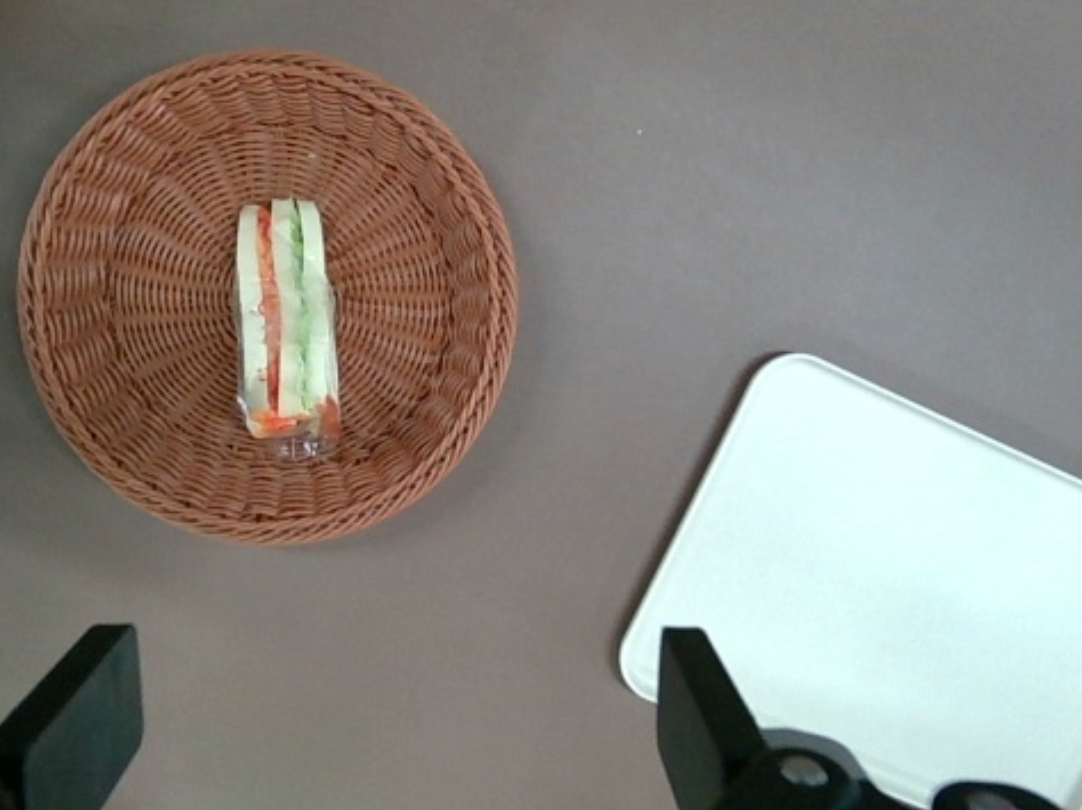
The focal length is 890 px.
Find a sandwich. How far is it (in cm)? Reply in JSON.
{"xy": [286, 316], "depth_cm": 49.8}
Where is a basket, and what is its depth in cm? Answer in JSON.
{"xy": [103, 206], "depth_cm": 54.0}
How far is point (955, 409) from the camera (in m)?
0.61
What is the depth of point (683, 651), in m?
0.13
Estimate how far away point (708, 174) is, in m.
0.58
